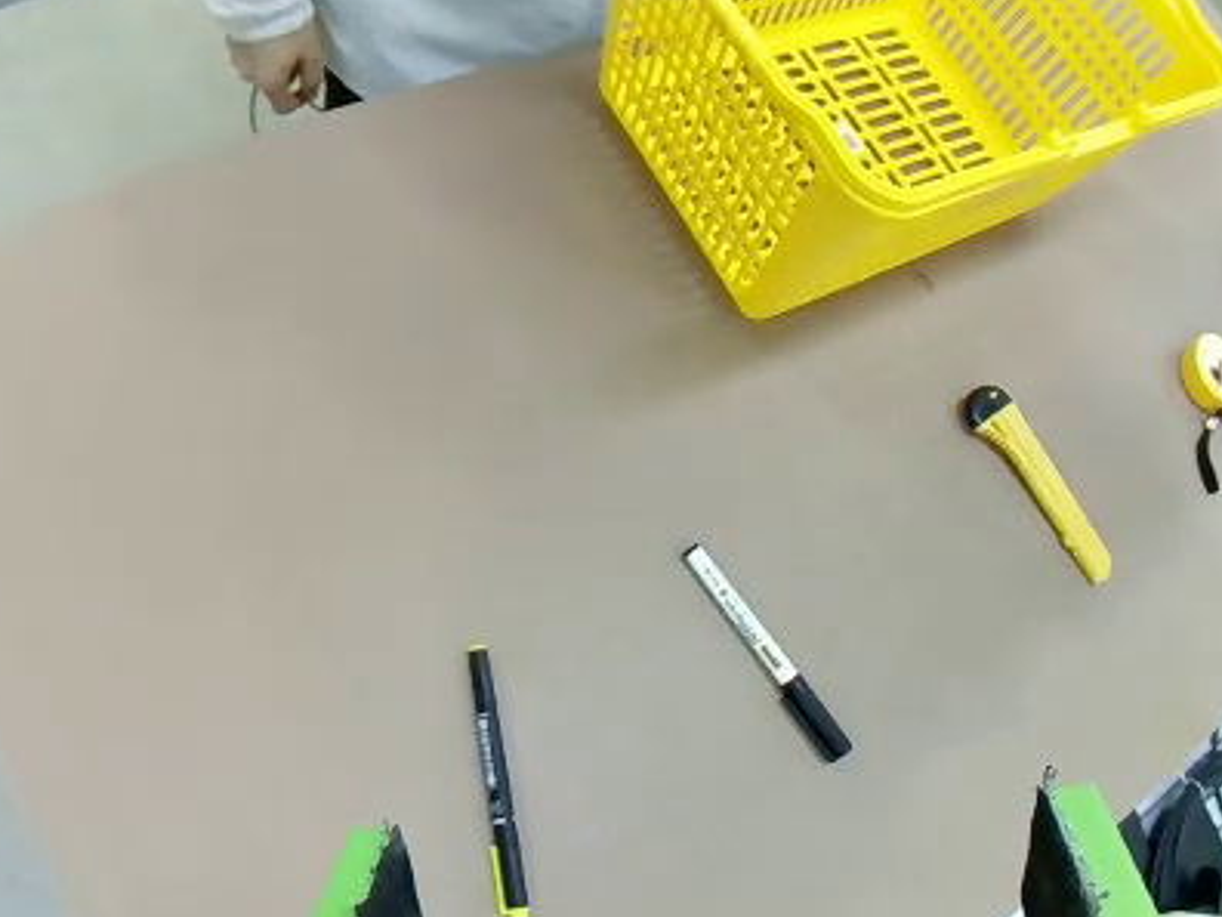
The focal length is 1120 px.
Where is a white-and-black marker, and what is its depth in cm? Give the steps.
Location: (797, 693)
Endpoints: (688, 549), (842, 757)
Size in the image = √((842 − 688)² + (757 − 549)²) = 259 px
Physical size ≈ 13.8 cm
Distance from the camera = focal length × physical size ÷ size in the image = 1120 × 13.8 ÷ 259 = 59.7 cm
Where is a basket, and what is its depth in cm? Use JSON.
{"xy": [893, 23], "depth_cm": 77.7}
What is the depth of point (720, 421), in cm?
62.6
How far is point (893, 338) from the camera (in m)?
0.682
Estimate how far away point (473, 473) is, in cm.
57.4
